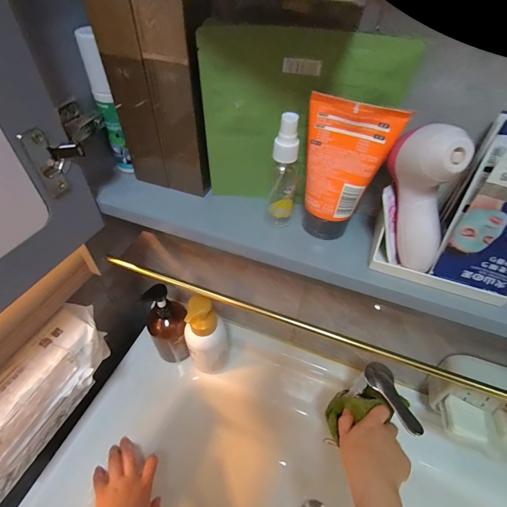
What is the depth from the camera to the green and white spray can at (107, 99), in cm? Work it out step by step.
Opposite edges: (81, 27), (126, 173)
True size across the line of sight ≈ 17.0 cm
Apparent size = √((126 - 81)² + (173 - 27)²) = 153 px
Focal length ≈ 300 px
Depth = focal length · true size / apparent size = 300 · 17.0 / 153 = 33.3 cm
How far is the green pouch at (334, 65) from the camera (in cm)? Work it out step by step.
Opposite edges: (197, 46), (425, 46)
True size across the line of sight ≈ 21.4 cm
Apparent size = 425 - 197 = 228 px
Depth = focal length · true size / apparent size = 300 · 21.4 / 228 = 28.2 cm
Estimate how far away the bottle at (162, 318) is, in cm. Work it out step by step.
Opposite edges: (159, 283), (175, 363)
True size across the line of sight ≈ 15.4 cm
Apparent size = √((175 - 159)² + (363 - 283)²) = 82 px
Depth = focal length · true size / apparent size = 300 · 15.4 / 82 = 56.3 cm
